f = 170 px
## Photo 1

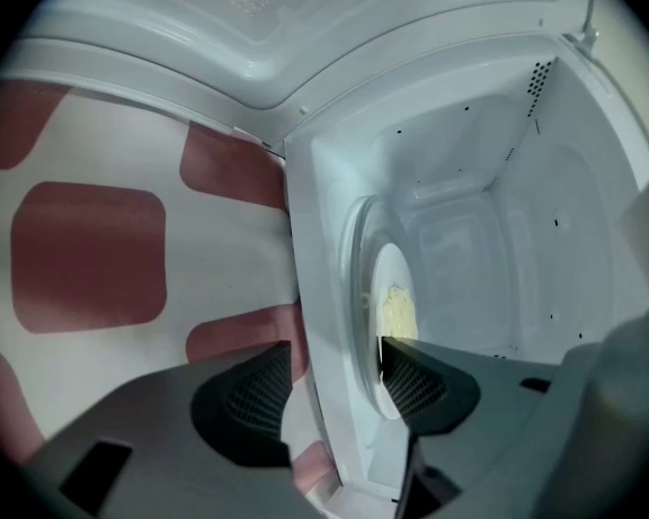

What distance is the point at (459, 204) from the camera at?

23.5 cm.

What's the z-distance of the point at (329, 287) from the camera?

9.7 cm.

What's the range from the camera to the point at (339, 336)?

9.4 cm.

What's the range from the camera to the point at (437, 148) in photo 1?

14.1 cm.

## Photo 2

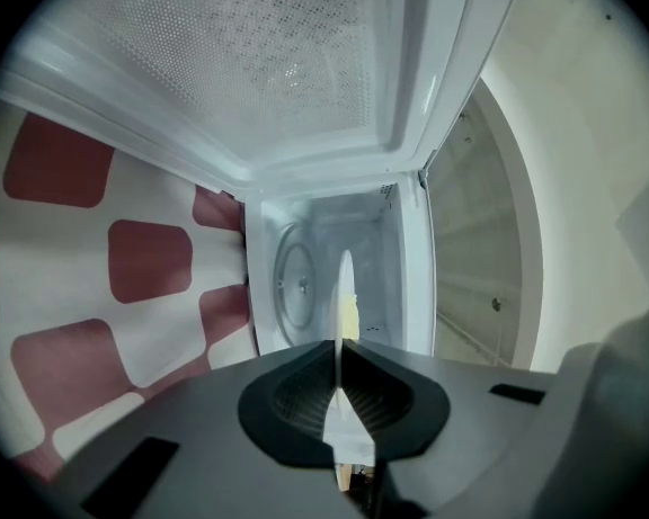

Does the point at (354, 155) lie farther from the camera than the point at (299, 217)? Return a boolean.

False

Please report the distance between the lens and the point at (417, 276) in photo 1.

28.6 cm.

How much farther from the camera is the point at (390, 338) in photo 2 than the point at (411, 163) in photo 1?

18.7 cm.

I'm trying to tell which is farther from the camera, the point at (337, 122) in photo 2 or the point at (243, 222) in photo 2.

The point at (243, 222) in photo 2.

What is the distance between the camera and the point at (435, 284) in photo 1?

26.7 cm.

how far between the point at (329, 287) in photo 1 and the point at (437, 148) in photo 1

18.6 cm.

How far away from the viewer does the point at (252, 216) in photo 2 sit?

21.6 cm.

